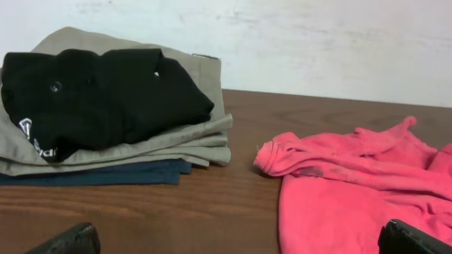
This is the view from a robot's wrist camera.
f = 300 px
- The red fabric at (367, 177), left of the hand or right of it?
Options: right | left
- right
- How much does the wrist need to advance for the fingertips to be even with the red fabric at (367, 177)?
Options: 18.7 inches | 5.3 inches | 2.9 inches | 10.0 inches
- 10.0 inches
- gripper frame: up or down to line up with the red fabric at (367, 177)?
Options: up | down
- down
